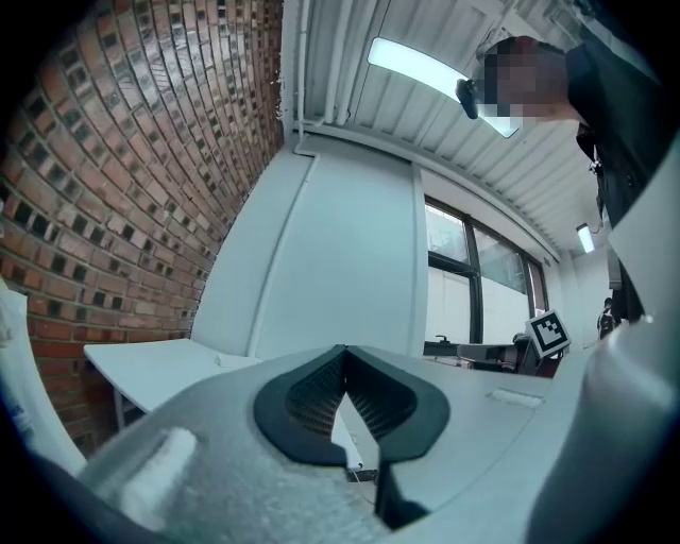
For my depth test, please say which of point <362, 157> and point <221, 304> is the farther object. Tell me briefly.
The farther one is point <362, 157>.
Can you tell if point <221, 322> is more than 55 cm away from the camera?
Yes.
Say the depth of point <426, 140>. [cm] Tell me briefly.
The camera is 138.0 cm from point <426, 140>.
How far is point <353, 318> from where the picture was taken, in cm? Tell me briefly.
89.2 cm or so.
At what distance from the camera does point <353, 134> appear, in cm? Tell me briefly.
133.8 cm, roughly.
